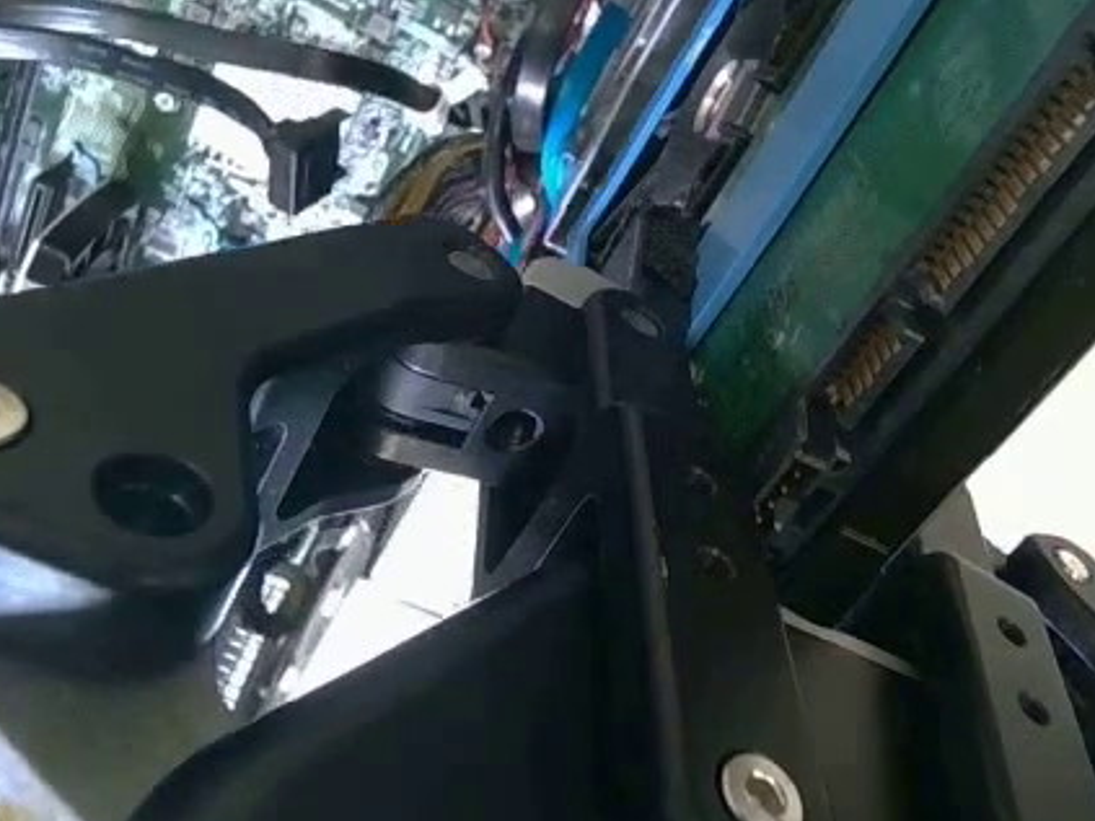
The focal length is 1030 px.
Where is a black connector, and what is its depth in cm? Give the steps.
Position in the image: (304, 148)
Edge pixels: (305, 120), (305, 208)
Size in the image = 208 - 120 = 88 px
Real size ≈ 1.5 cm
Distance from the camera = focal length * real size / size in the image = 1030 * 1.5 / 88 = 17.6 cm
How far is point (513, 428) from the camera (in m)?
0.108
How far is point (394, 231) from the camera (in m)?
0.103
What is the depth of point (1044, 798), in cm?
7.5
